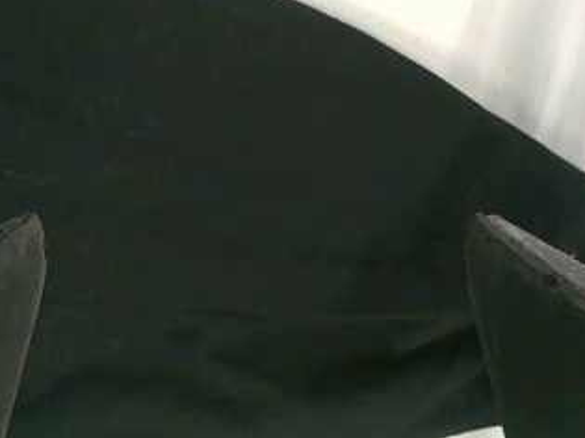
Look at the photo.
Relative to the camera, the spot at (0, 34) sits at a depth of 21.4 cm.
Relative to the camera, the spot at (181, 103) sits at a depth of 27.2 cm.
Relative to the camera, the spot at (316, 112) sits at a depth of 32.5 cm.
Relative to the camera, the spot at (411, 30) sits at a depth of 36.8 cm.
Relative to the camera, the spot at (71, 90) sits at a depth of 23.8 cm.
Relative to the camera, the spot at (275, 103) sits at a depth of 30.6 cm.
